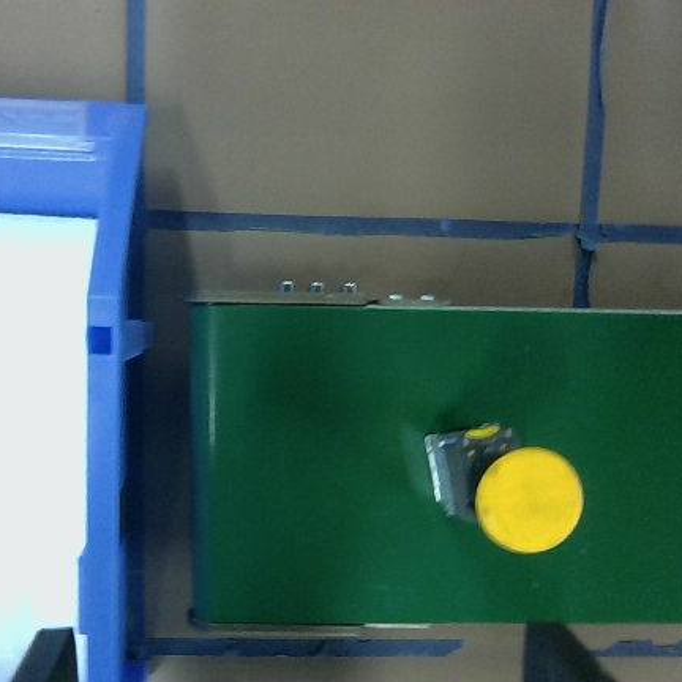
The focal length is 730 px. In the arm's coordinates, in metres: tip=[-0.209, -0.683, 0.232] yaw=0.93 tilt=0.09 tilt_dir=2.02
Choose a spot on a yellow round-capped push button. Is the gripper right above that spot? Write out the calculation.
Yellow round-capped push button: at (529, 496)
Going straight down, the gripper lands at: (253, 497)
Gap right in the image: about 0.102 m
Gap up in the image: about 0.009 m
Image right, in the arm's axes = (cos(yaw), sin(yaw)) = (cos(0.93), sin(0.93)) = (0.598, 0.802)
Image up, in the arm's axes = (-sin(yaw), cos(yaw)) = (-0.802, 0.598)
Move = gap right * image right + gap up * image up = 0.102 * (0.598, 0.802) + 0.009 * (-0.802, 0.598) = (0.054, 0.087) m
Target = tip + move = (-0.209, -0.683) + (0.054, 0.087) = (-0.155, -0.596) m
Length of the move = sqrt(0.054^2 + 0.087^2) = 0.102 m
Lined up (within 0.02 m)? 0.102 >= 0.02, so no
